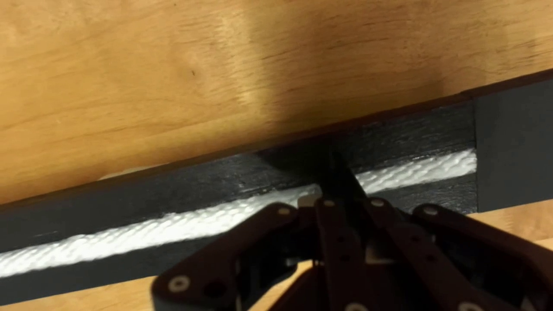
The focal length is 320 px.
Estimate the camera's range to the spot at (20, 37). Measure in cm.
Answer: The camera's distance to the spot at (20, 37) comes out to 20.1 centimetres.
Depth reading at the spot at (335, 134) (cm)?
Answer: Seen from the camera, the spot at (335, 134) lies at a depth of 16.3 centimetres.
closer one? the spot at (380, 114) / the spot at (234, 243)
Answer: Of the spot at (234, 243) and the spot at (380, 114), the one nearer the lens is the spot at (234, 243).
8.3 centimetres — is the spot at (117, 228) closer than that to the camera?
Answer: Nope.
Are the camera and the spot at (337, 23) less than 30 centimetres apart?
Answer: Yep.
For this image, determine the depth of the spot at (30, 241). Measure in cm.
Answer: Relative to the camera, the spot at (30, 241) sits at a depth of 19.7 centimetres.
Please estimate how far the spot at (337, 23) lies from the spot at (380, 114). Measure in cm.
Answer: The spot at (380, 114) lies at a distance from the spot at (337, 23) of about 6.5 centimetres.
